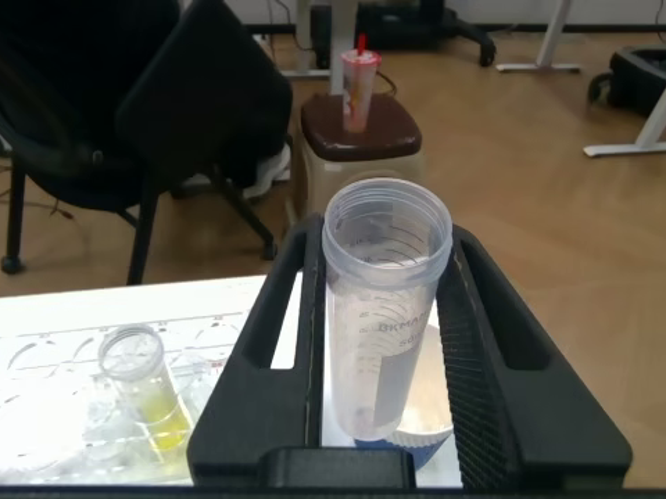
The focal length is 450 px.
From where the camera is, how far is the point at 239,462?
0.08 m

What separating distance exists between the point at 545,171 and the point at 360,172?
1146mm

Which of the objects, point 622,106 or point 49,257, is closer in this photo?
point 49,257

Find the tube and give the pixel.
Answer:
[383, 319]

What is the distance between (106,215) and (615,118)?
7.896 feet

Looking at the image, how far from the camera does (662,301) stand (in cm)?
137.7

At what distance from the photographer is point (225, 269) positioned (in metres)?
1.41

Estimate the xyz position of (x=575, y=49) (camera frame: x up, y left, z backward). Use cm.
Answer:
(134.4, -162.4, -296.4)

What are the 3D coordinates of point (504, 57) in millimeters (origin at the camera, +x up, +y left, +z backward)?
(1198, -1070, -2778)

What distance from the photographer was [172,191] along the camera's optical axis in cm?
162.9

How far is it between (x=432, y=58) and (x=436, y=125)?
31.91 inches

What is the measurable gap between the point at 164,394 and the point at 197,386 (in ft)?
0.32

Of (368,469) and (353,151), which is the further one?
(353,151)

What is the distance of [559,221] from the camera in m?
1.64

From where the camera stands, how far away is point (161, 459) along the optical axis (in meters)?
0.31

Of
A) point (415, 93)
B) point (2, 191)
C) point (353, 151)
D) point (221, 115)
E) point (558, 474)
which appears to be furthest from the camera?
point (415, 93)

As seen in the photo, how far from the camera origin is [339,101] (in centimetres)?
120.8

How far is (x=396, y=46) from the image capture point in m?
2.78
